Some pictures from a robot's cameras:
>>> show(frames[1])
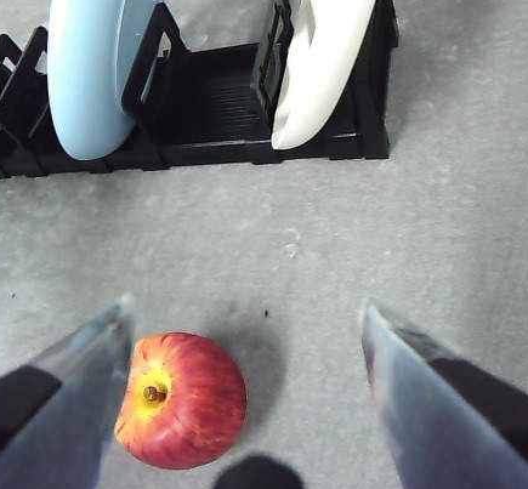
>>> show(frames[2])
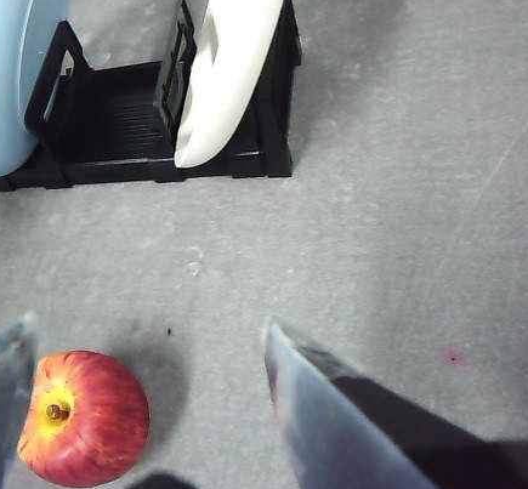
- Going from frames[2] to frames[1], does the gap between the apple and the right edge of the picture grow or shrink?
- shrink
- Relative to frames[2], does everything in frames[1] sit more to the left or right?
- right
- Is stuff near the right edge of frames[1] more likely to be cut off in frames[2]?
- no
